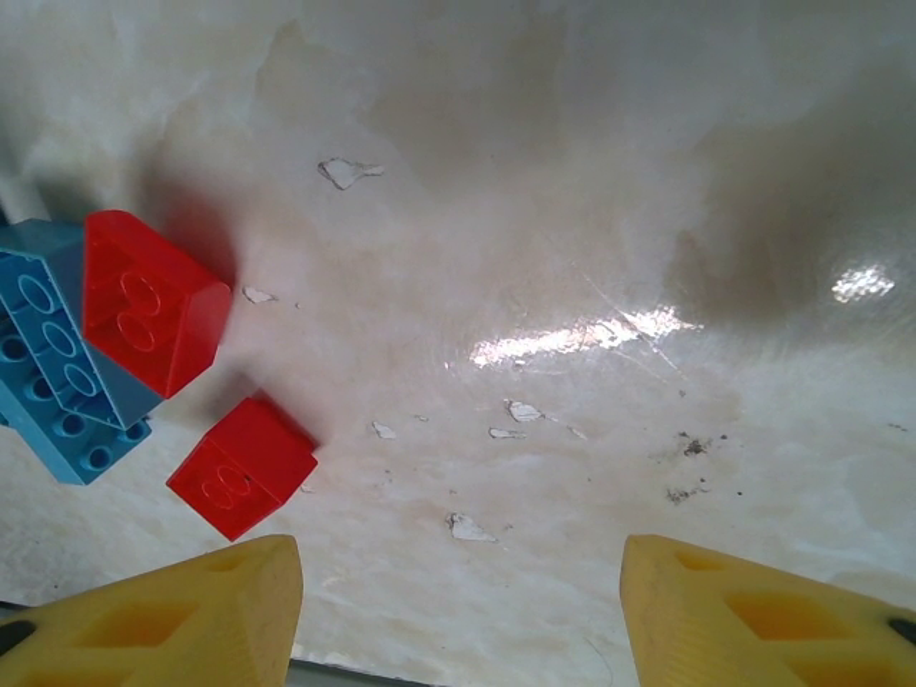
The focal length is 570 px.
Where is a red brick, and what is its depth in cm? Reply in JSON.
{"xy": [244, 464], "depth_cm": 16.9}
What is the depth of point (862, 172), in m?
0.09
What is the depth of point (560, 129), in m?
0.10
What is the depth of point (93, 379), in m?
0.18
